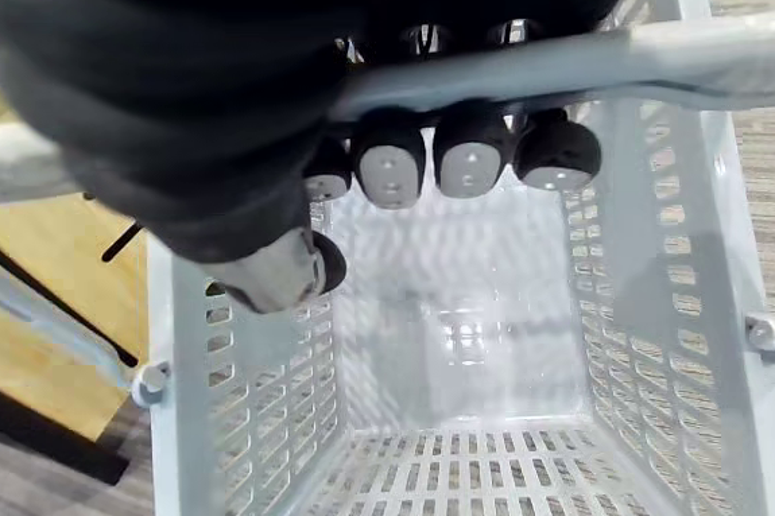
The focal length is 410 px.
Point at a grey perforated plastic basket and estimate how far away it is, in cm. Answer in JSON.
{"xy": [524, 350], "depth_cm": 32.9}
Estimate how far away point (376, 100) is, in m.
0.082
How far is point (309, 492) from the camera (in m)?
0.264
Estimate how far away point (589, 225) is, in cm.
29.0
